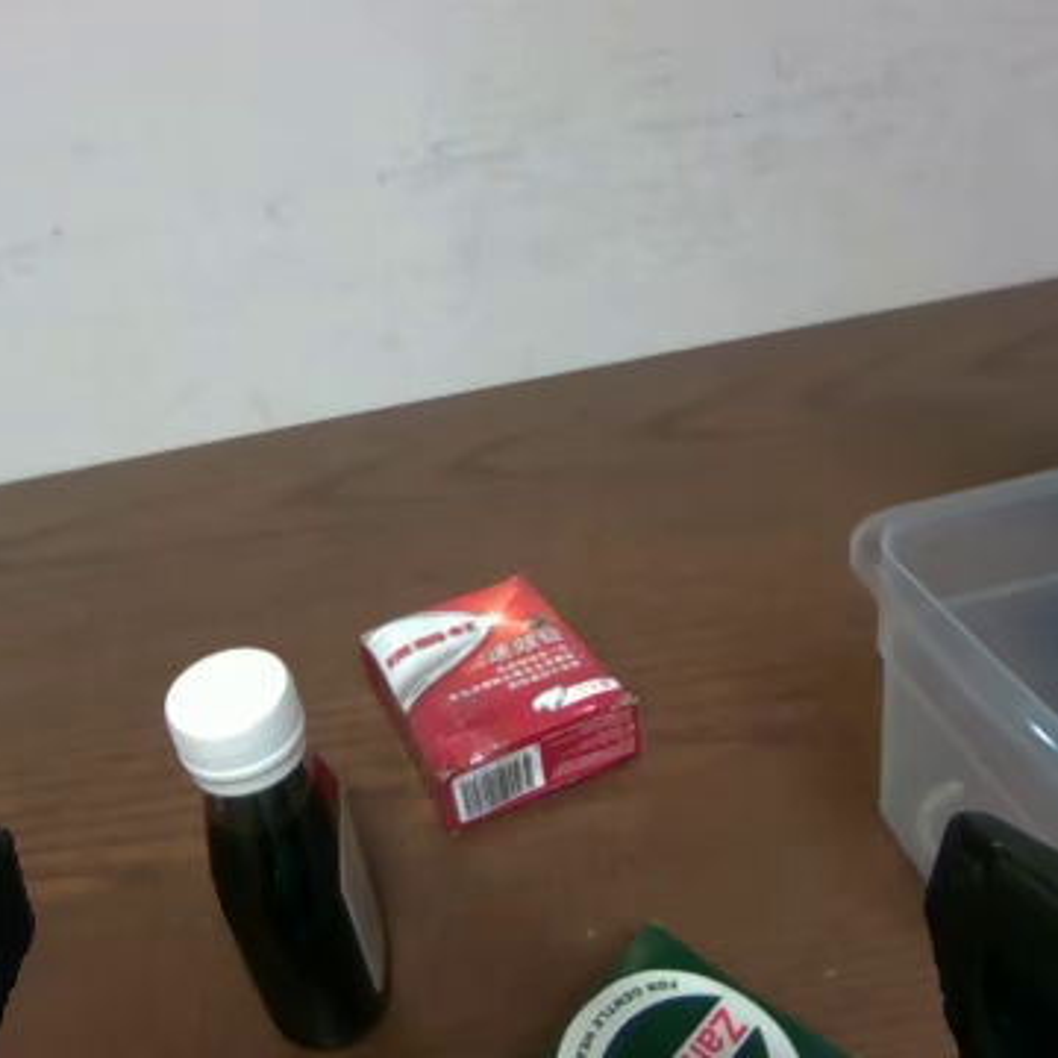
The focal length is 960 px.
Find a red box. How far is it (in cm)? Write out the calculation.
Location: (501, 695)
Opposite edges: (407, 734), (591, 656)
Size in the image = √((591 - 407)² + (734 - 656)²) = 200 px
Actual size ≈ 6.8 cm
Distance = focal length · actual size / size in the image = 960 · 6.8 / 200 = 32.6 cm
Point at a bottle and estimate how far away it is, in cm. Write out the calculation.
Location: (292, 883)
Opposite edges: (213, 871), (350, 827)
Size in the image = √((350 - 213)² + (871 - 827)²) = 144 px
Actual size ≈ 3.6 cm
Distance = focal length · actual size / size in the image = 960 · 3.6 / 144 = 24.0 cm
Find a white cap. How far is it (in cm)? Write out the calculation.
Location: (233, 706)
Opposite edges: (214, 654), (259, 788)
Size in the image = √((259 - 214)² + (788 - 654)²) = 141 px
Actual size ≈ 3.4 cm
Distance = focal length · actual size / size in the image = 960 · 3.4 / 141 = 23.1 cm
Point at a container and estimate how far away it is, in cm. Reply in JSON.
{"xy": [1012, 571], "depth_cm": 26.1}
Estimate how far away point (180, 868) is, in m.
0.32
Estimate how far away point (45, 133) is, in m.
0.52
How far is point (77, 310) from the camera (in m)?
0.56
